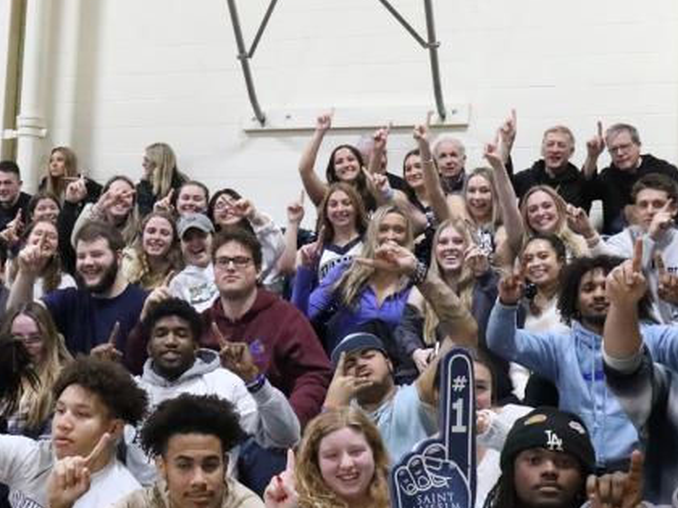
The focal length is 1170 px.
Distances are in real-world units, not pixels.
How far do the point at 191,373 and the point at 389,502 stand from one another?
50.1 inches

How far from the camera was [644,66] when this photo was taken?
21.4ft

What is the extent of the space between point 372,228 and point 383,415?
1.49 meters

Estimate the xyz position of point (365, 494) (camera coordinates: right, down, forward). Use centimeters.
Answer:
(6, 54, 263)

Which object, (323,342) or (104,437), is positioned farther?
(323,342)

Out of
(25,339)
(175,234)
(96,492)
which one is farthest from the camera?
(175,234)

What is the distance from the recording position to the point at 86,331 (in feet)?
14.7

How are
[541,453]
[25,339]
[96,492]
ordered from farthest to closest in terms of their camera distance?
[25,339]
[96,492]
[541,453]

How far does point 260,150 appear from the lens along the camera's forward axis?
7.18 metres

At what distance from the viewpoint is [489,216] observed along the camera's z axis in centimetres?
540

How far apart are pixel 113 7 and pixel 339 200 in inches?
127

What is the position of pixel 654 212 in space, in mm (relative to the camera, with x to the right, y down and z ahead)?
(1303, -169, 4989)

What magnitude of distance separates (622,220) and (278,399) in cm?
308

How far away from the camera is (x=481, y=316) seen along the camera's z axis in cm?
427

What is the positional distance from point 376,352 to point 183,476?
38.6 inches

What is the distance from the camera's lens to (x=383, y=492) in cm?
264

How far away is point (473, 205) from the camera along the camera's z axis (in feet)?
17.7

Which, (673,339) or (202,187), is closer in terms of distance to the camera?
(673,339)

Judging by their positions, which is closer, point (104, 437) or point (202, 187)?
point (104, 437)

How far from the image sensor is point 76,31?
7683mm

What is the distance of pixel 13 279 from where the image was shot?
17.8 ft

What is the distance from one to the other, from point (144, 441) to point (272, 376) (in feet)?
4.40

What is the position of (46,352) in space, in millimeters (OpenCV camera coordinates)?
(-989, 331, 3877)
